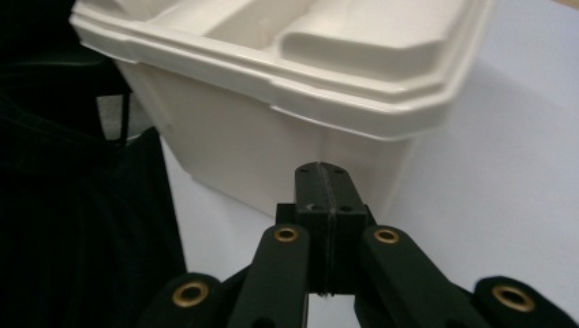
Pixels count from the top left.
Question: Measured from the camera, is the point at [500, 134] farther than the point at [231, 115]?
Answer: Yes.

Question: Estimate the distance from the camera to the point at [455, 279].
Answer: I'd say 176 millimeters.

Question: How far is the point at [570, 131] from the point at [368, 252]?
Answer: roughly 267 millimeters

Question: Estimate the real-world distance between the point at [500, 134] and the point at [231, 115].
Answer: I get 220 millimeters.

